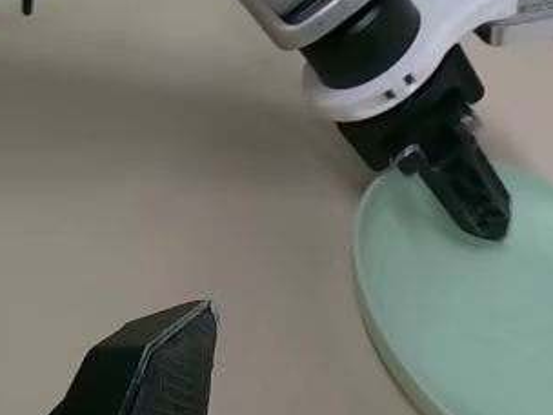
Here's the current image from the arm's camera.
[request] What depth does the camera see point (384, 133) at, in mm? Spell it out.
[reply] three hundred eleven millimetres
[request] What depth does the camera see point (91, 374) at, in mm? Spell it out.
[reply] seventy-four millimetres
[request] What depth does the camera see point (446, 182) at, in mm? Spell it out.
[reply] three hundred twenty-one millimetres
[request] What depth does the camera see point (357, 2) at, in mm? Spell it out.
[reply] two hundred sixty-eight millimetres
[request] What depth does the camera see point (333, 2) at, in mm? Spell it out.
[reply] two hundred sixty-six millimetres
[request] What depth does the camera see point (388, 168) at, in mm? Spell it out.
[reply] three hundred thirty-four millimetres
